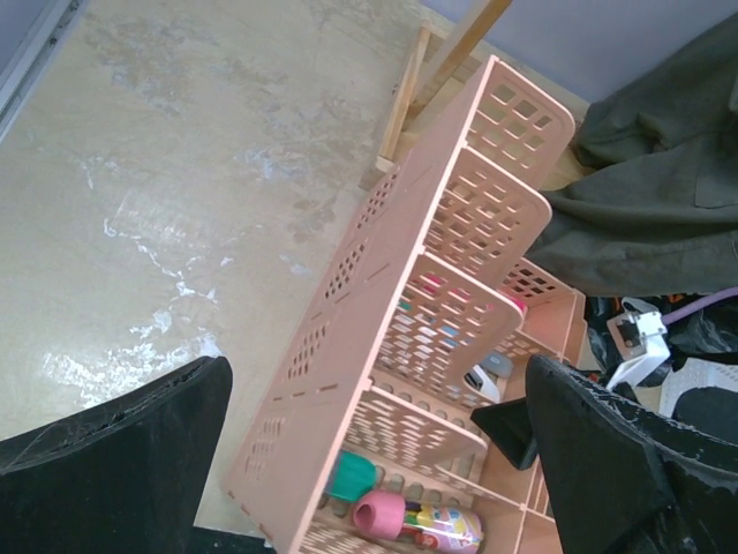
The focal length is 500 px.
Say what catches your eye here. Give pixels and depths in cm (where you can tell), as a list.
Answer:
- organizer (424, 290)
- olive shorts (736, 151): 46.9 cm

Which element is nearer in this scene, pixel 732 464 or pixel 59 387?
pixel 732 464

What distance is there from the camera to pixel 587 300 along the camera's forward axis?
655mm

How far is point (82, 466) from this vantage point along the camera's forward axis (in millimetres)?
81

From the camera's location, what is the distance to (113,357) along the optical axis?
453 millimetres

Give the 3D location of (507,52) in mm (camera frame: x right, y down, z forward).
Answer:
(213, -342, 743)

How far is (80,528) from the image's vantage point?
8.1 cm

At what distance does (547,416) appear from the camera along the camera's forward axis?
0.124 meters

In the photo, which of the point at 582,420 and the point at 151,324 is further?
the point at 151,324

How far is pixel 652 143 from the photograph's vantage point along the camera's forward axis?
23.83 inches

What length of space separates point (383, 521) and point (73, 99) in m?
0.498

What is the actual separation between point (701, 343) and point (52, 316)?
672mm

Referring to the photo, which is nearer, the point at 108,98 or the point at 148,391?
the point at 148,391

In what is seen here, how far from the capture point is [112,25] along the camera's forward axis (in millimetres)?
535

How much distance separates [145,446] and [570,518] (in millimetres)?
92

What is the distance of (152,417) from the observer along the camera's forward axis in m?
0.103

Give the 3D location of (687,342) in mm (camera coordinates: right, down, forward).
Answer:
(383, 78, 565)

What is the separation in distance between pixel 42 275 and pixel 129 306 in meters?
0.075
